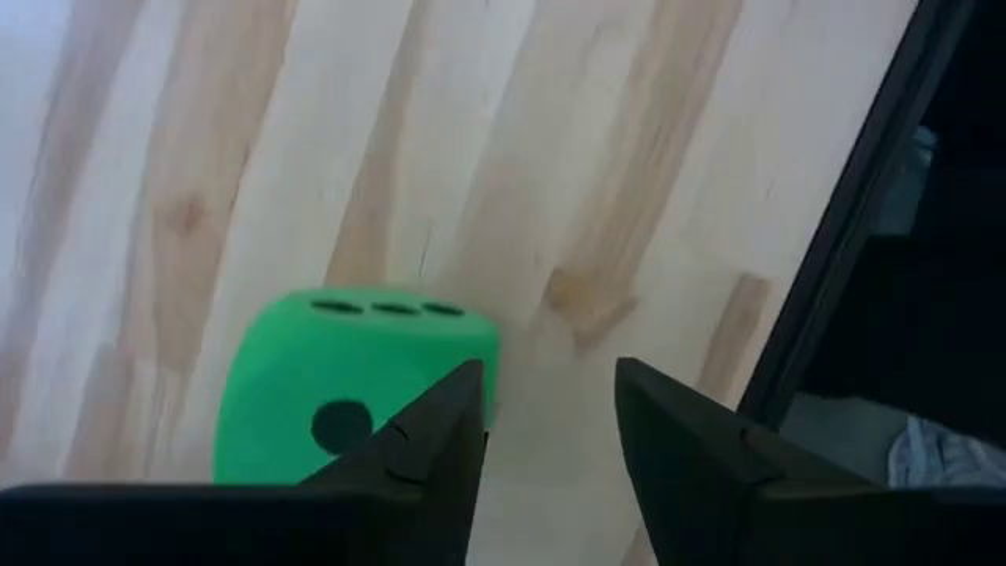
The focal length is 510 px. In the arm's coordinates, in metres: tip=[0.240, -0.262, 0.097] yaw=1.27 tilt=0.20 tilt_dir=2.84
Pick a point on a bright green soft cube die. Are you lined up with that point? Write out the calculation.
Bright green soft cube die: pixel (354, 385)
Spot straight below the gripper: (532, 293)
Gap right in the picture ≈ -0.054 m
Gap up in the picture ≈ -0.015 m
Picture right, in the arm's axes = (cos(yaw), sin(yaw)) = (cos(1.27), sin(1.27)) = (0.296, 0.955)
Picture up, in the arm's axes = (-sin(yaw), cos(yaw)) = (-0.955, 0.296)
Move = gap right × picture right + gap up × picture up = -0.054 × (0.296, 0.955) + (-0.015) × (-0.955, 0.296) = (-0.002, -0.056) m
Target = tip + move = (0.240, -0.262) + (-0.002, -0.056) = (0.238, -0.318) m
Length of the move = √((-0.002)² + (-0.056)²) = 0.056 m
Lined up (within 0.02 m)? 0.056 ≥ 0.02, so no
